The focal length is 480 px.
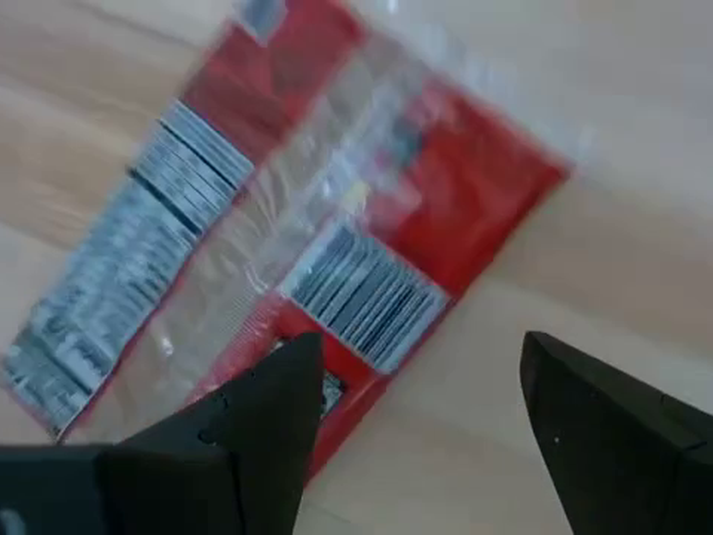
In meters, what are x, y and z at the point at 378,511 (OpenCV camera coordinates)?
(0.007, 0.076, 0.147)

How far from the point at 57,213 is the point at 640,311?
0.184m

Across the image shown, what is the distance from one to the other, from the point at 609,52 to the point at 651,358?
0.084m

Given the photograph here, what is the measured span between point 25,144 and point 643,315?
200 mm

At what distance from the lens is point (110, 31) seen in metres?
0.155

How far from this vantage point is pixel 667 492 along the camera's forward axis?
5.6 centimetres

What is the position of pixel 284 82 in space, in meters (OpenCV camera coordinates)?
(-0.021, -0.054, 0.140)

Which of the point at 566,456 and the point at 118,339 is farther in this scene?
the point at 118,339

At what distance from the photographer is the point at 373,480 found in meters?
0.146

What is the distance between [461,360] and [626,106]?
0.084m

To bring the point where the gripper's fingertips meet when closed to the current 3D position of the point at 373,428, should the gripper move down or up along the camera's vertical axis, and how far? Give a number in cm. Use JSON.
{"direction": "down", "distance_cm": 3.0}

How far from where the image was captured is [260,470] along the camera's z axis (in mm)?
67

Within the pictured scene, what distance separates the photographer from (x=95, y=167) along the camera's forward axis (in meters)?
0.158

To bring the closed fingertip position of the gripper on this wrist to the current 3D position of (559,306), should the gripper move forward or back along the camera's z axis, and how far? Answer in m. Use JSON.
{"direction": "forward", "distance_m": 0.023}

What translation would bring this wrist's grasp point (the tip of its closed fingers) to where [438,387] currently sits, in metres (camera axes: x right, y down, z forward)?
(0.008, 0.016, 0.032)

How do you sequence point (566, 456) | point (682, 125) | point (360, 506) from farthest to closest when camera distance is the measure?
point (360, 506), point (682, 125), point (566, 456)

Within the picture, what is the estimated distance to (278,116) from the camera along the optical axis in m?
0.141

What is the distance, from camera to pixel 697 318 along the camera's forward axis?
124mm

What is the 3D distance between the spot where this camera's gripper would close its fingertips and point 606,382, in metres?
0.042

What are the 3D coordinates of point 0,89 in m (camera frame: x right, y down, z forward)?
(-0.118, -0.059, 0.163)

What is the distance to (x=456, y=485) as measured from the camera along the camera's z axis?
5.55 inches

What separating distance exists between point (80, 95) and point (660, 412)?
0.585 feet

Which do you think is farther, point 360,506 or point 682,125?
point 360,506

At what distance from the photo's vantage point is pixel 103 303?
15.5cm

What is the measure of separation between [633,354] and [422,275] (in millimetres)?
62

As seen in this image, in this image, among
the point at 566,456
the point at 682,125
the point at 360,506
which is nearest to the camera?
the point at 566,456
